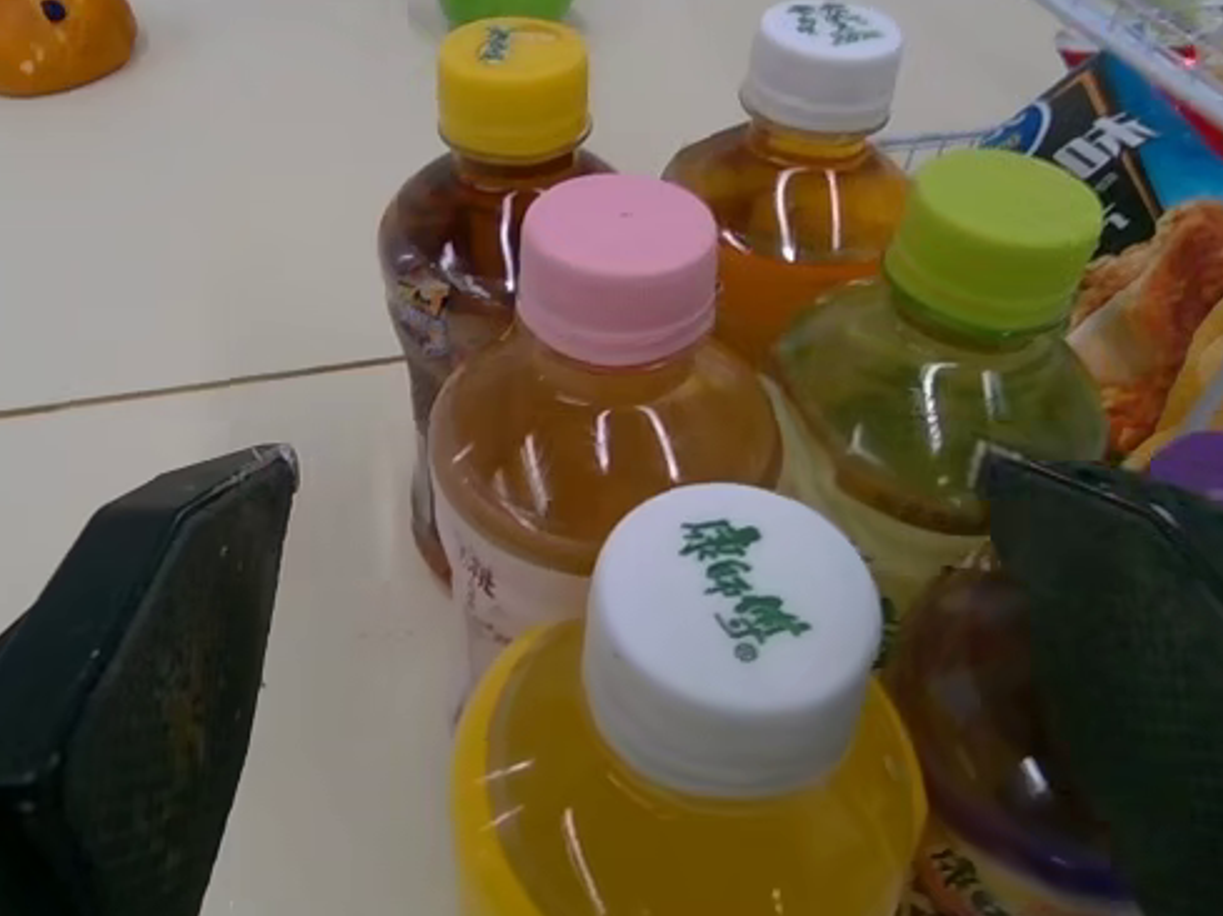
In this shot, the vertical image direction of the white screw cap near (736, 624) with respect to the yellow-capped bottle near (686, 787) is up.
Toward the white screw cap near (736, 624), the pink-capped bottle near (608, 404) must move in the image in this vertical direction: down.
the depth move for the pink-capped bottle near (608, 404) to reach the white screw cap near (736, 624), relative to the camera, is closer
Relative to the yellow-capped bottle near (686, 787), the pink-capped bottle near (608, 404) in camera depth is farther.
